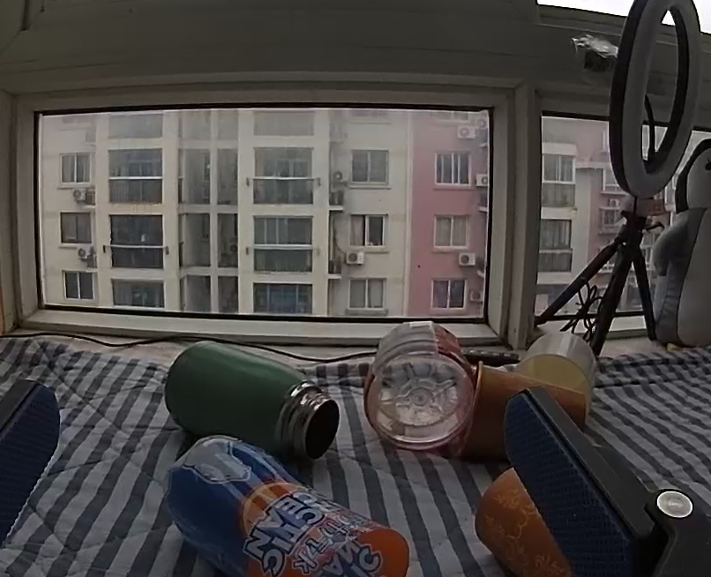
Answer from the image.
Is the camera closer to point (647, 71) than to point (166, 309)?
yes
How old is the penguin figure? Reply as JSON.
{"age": null, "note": "can't tell from the photo"}
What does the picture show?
Several containers lie on a striped cloth in front of a window, with apartment buildings outside and dark gripper fingers at the edges.
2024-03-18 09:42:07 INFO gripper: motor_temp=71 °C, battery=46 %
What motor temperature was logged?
The logged motor temperature was 71 °C.
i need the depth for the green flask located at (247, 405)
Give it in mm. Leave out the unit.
370
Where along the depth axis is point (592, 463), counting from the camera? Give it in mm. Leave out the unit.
85
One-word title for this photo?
Windowsill
